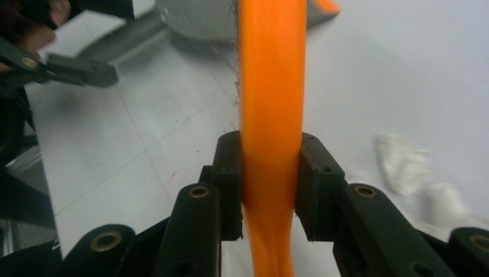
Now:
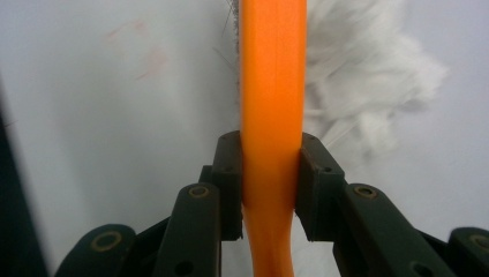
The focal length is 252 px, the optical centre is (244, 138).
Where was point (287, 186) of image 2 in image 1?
moved
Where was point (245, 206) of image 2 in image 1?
on the gripper
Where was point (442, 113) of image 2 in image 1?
out of view
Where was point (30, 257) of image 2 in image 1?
out of view
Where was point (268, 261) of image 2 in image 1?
moved
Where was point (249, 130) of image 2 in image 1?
moved
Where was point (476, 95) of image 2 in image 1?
out of view
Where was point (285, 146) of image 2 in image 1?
moved
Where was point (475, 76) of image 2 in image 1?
out of view
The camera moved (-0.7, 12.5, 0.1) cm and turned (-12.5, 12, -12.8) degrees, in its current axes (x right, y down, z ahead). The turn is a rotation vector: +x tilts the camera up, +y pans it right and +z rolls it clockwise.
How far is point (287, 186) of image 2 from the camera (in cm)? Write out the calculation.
Same point in image 1: it moved, so can't triangulate
Depth by eye ~ 9.1 cm
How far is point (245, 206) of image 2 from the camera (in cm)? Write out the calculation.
Same point in image 1: it moves with the camera, so can't triangulate
Depth by eye ~ 9.5 cm
